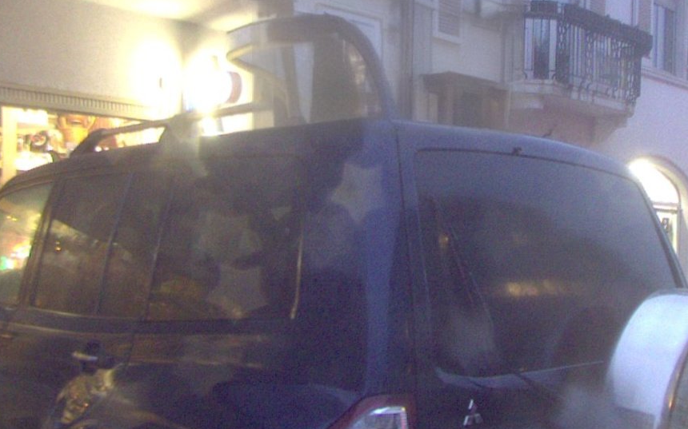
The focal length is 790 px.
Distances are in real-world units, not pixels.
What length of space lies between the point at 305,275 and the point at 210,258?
1.65ft

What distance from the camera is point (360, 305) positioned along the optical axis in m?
2.68

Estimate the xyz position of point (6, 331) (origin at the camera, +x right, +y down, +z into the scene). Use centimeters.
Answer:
(-156, 52, 371)

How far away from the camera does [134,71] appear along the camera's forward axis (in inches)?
319

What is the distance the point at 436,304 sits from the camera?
8.97 feet

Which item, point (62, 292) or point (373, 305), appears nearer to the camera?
point (373, 305)

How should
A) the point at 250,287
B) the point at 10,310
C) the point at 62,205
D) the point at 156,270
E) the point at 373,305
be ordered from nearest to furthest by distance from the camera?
the point at 250,287 < the point at 156,270 < the point at 373,305 < the point at 62,205 < the point at 10,310

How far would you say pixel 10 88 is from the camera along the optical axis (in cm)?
733

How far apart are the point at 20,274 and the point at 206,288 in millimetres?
2063

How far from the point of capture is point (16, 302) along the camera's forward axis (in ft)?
12.8

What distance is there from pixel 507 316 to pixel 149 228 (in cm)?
129

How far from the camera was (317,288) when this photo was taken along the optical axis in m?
1.85

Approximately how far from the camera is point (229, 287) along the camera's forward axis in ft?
6.77

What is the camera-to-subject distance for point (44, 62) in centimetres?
753

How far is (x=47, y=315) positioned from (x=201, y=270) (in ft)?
6.90

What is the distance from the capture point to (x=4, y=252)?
3.76 m

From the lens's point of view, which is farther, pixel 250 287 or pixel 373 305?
pixel 373 305

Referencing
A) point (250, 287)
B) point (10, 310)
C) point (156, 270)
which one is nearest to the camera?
point (250, 287)

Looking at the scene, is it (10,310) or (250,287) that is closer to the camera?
(250,287)

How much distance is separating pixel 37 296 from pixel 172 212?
6.32ft

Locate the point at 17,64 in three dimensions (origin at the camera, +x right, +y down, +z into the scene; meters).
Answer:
(-2.94, -1.29, 7.37)

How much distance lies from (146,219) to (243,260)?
0.52 metres

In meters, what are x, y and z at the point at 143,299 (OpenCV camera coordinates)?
(-0.59, 0.25, 2.36)
